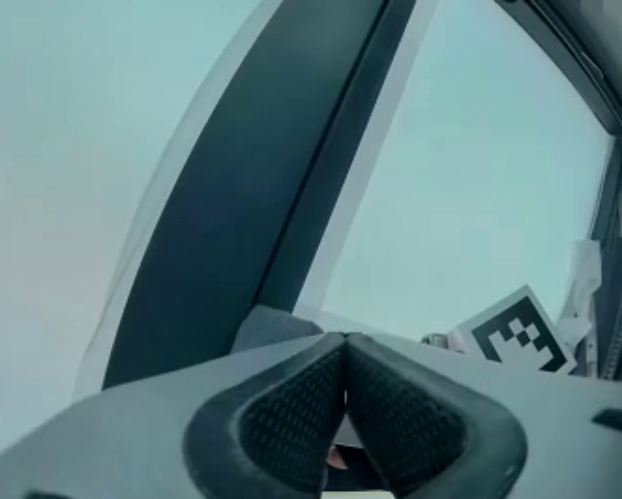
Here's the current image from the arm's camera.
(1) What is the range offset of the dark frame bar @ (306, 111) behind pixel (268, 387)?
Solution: About 12.2 centimetres
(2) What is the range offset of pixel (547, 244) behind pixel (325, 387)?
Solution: About 43.5 centimetres
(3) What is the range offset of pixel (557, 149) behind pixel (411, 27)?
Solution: About 12.3 centimetres
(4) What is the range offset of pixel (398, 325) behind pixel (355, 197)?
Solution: About 6.9 centimetres
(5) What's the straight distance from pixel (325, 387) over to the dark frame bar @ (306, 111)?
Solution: About 18.3 centimetres
